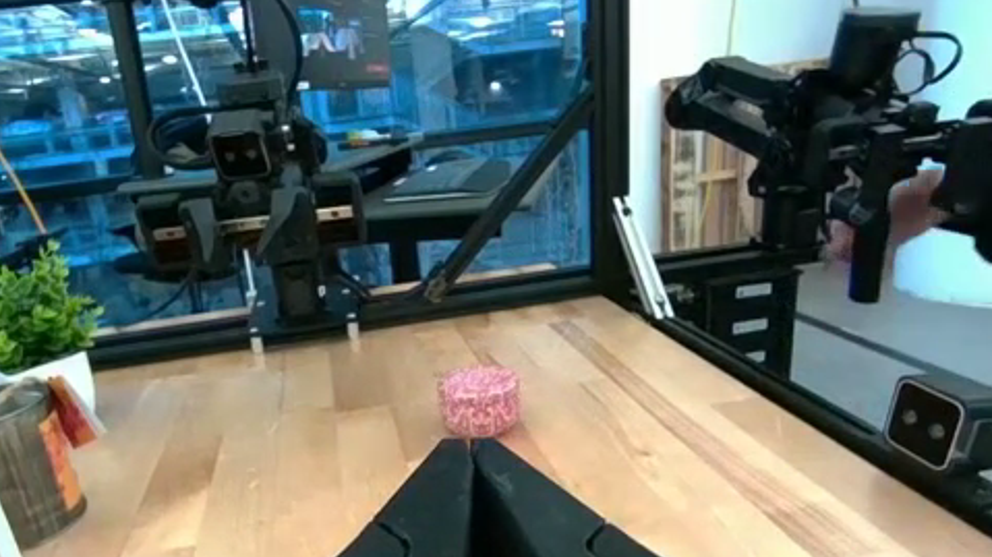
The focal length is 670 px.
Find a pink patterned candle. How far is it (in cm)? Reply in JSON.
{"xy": [481, 388], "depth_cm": 49.9}
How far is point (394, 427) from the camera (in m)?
0.545
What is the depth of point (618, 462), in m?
0.459
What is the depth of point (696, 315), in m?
0.842
